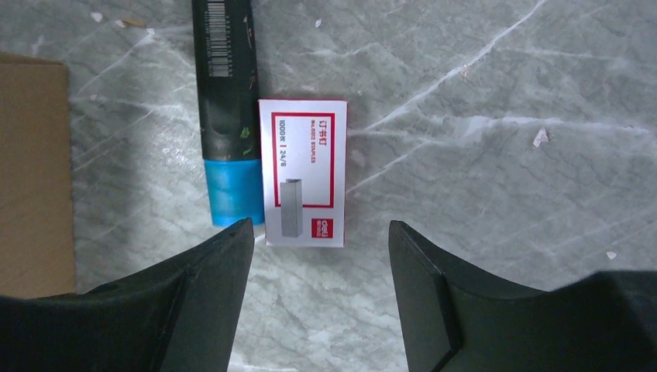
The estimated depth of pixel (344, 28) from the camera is 15 cm.
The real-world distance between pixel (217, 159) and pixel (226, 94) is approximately 3 cm.
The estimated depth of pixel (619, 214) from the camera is 17 cm.
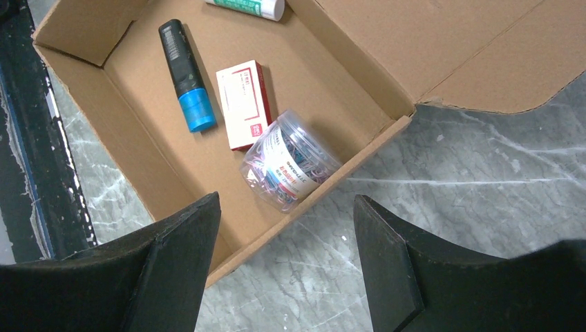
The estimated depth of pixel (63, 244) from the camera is 33 cm.
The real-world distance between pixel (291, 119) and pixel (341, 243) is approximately 11 cm.
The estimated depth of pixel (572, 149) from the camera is 20 cm.
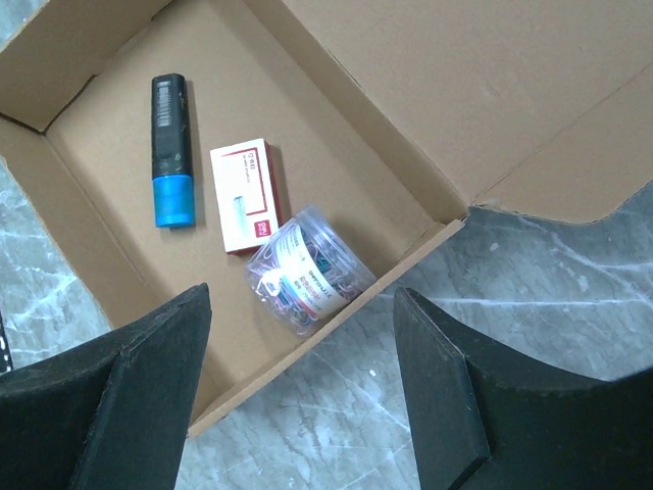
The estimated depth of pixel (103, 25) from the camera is 30 cm.
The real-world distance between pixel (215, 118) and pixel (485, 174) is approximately 18 cm.
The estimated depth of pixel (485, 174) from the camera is 22 cm.
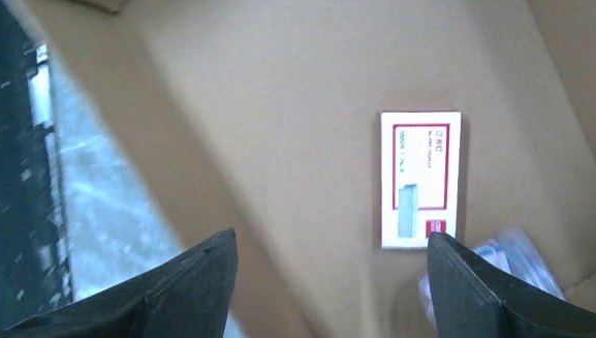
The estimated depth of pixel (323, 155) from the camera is 23 cm.
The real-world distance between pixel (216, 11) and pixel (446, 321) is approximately 18 cm.
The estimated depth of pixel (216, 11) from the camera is 23 cm.
